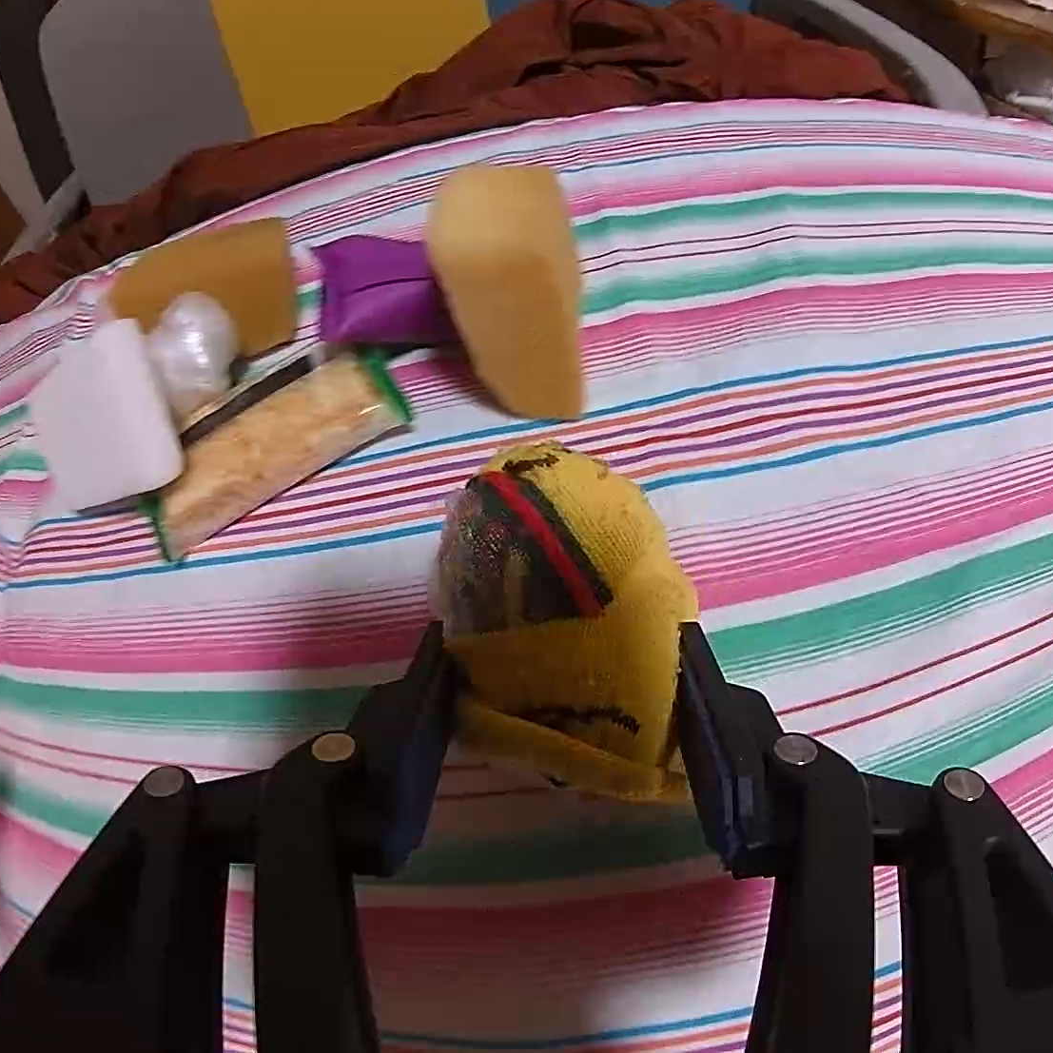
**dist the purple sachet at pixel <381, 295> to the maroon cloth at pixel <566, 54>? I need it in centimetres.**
35

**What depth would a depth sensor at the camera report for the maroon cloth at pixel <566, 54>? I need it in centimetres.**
38

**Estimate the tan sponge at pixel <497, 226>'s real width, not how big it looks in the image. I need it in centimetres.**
4

